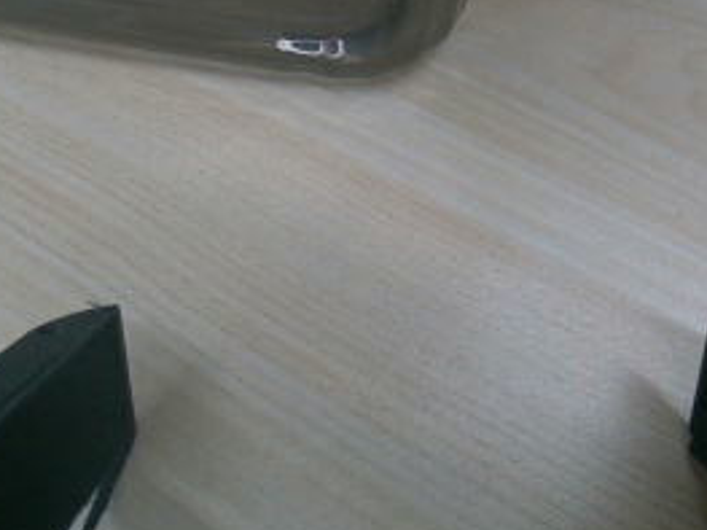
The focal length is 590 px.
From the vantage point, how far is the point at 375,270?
0.364ft

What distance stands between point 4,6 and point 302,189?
0.309 feet

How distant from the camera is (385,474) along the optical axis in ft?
0.30

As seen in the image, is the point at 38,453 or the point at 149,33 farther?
the point at 149,33

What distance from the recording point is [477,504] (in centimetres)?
9.0

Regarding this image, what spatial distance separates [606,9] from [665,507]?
0.12m

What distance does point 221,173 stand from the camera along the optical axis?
0.400 ft

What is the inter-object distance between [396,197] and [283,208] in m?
0.02

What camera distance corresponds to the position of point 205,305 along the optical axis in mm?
107

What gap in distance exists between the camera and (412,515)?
8.9 centimetres

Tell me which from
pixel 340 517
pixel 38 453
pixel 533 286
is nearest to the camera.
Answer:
pixel 38 453

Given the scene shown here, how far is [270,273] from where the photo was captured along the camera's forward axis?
0.363ft

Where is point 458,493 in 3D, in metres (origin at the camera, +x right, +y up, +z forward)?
(0.017, -0.036, 0.091)

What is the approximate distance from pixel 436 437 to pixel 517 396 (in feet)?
0.05

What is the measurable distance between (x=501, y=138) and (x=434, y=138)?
0.01 m

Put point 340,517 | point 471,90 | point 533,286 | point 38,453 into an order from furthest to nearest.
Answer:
point 471,90
point 533,286
point 340,517
point 38,453

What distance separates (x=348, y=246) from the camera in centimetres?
11.4

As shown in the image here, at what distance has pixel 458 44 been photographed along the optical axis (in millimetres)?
141

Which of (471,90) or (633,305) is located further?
(471,90)

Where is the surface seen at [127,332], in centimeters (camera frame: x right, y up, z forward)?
(-4.1, -1.2, 10.5)

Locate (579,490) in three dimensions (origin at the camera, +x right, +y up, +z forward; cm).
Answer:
(3.6, -3.6, 9.1)

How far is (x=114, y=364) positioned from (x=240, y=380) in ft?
0.08

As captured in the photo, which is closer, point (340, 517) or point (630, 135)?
point (340, 517)
